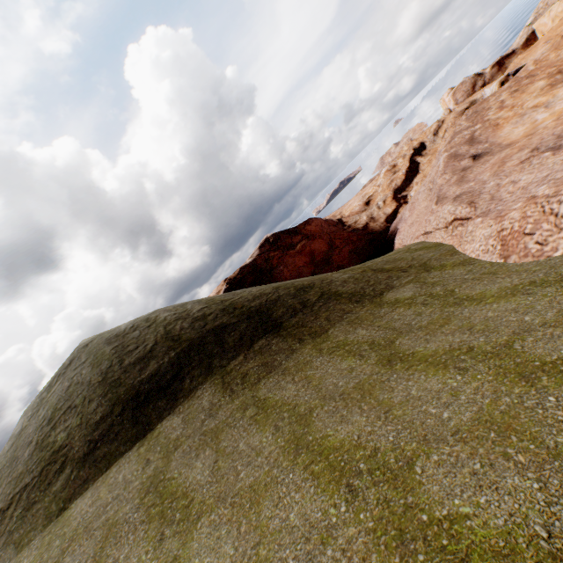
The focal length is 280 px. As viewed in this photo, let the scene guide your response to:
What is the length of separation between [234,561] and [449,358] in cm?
542

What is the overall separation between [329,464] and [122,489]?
258 inches

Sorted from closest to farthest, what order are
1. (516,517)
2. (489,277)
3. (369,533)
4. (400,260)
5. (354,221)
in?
(516,517) → (369,533) → (489,277) → (400,260) → (354,221)

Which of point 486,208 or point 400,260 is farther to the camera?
point 400,260

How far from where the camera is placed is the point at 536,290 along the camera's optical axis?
22.6 ft

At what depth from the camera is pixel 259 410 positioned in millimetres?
8133

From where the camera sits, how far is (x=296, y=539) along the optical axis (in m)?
3.96

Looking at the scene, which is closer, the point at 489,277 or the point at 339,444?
the point at 339,444

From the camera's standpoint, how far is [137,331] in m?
15.4

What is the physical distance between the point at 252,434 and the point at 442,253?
11.8 m

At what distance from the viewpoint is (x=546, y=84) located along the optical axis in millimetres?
21125

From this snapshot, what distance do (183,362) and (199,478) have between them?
5.78 meters

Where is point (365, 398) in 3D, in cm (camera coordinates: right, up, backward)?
(190, -265, -636)

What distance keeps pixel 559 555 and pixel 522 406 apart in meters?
1.97

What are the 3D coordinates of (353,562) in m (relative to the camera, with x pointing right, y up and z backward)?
(0.84, -3.29, -3.29)

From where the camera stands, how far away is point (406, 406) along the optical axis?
543cm

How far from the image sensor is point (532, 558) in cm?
246

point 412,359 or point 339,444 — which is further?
point 412,359

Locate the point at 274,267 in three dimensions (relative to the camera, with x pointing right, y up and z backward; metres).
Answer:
(-0.64, 1.32, -27.19)

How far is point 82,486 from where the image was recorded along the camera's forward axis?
360 inches

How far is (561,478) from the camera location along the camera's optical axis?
293cm

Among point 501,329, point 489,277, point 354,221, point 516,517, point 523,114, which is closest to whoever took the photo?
point 516,517

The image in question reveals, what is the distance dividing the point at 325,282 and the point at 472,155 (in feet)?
51.8
